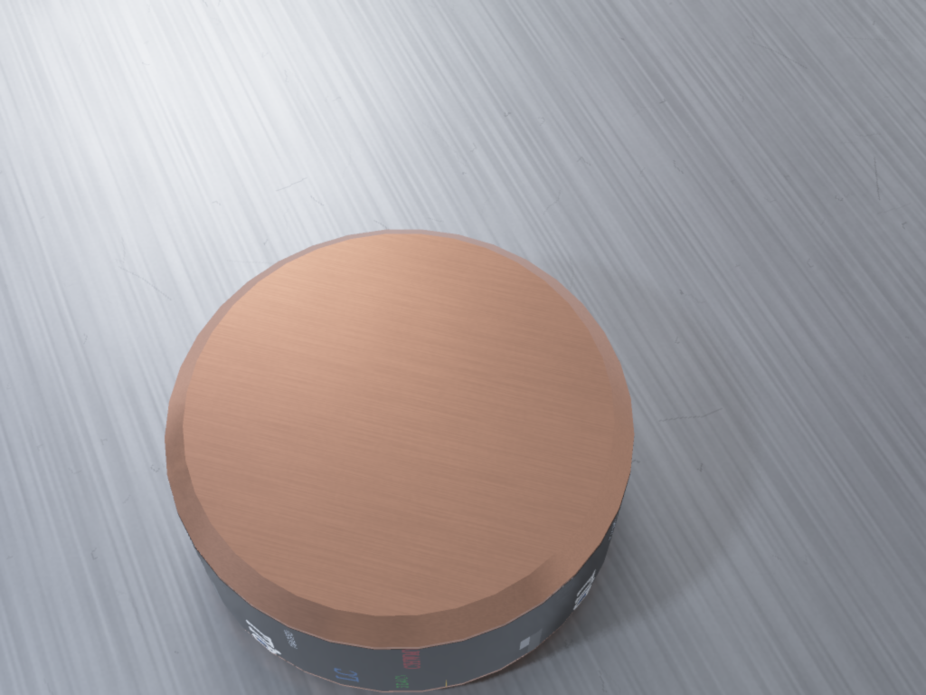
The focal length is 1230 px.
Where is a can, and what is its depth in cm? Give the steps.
Location: (401, 457)
Edges: (200, 560), (614, 352)
Size in the image = √((614 − 200)² + (560 − 352)²) = 463 px
True size ≈ 8.3 cm
Distance = focal length × true size ÷ size in the image = 1230 × 8.3 ÷ 463 = 22.0 cm
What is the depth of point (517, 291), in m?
0.23
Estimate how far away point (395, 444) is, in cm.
21.6
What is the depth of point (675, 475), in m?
0.25
